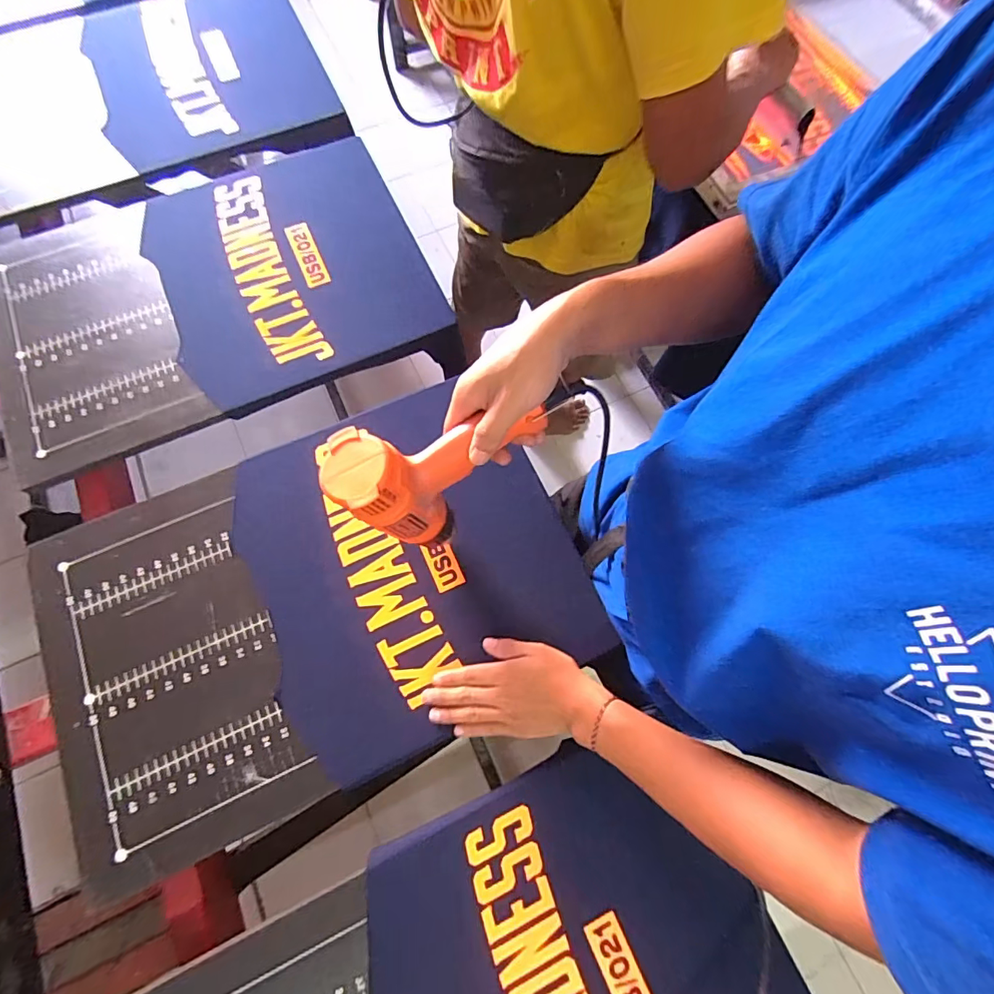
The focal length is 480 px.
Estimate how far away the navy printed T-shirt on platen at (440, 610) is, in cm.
59.0
